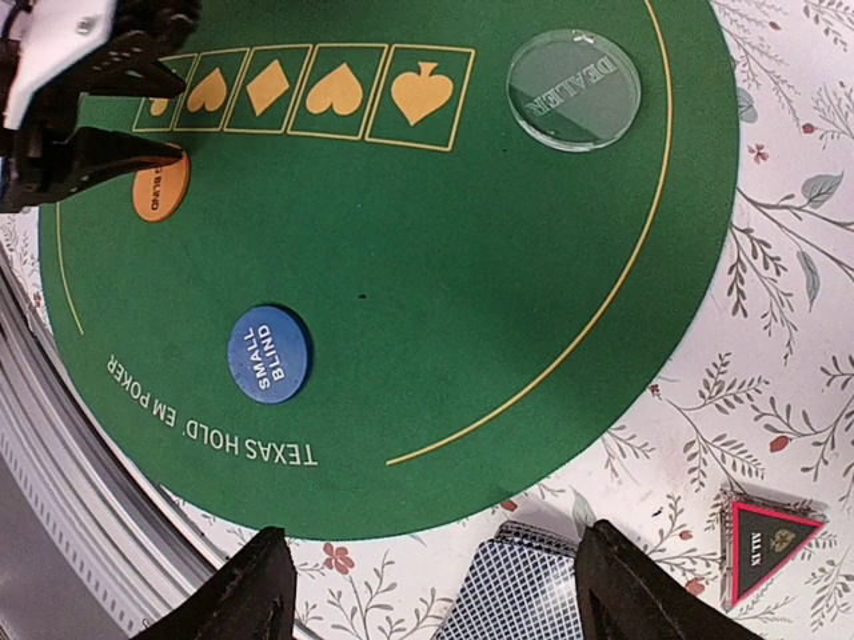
Q: The red-black triangle marker at (771, 536), left or right of the fingertips, and how much? No need to be exact.
A: 6 inches right
Q: How far would my fingertips travel in a straight line to get to the blue round button at (268, 346)? No need to be exact.
A: 6 inches
Q: In the eye-in-hand camera, how far vertically is the red-black triangle marker at (771, 536) from the gripper's approach line? No need to be exact.
A: 3 inches down
